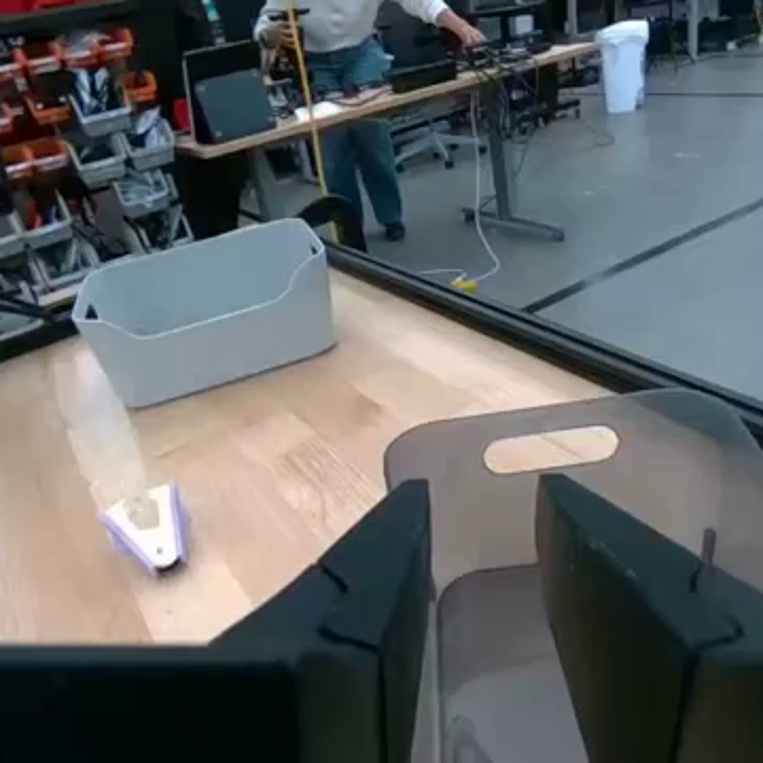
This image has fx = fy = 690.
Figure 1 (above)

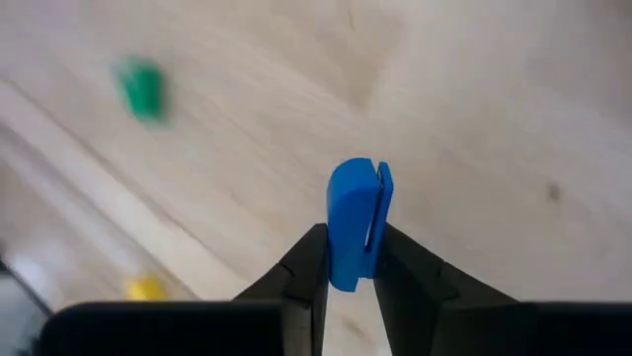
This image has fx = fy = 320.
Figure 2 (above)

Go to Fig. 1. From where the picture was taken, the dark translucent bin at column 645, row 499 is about 0.263 meters away.
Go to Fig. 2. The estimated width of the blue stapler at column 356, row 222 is 0.017 meters.
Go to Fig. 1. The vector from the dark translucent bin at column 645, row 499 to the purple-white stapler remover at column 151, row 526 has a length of 0.263 meters.
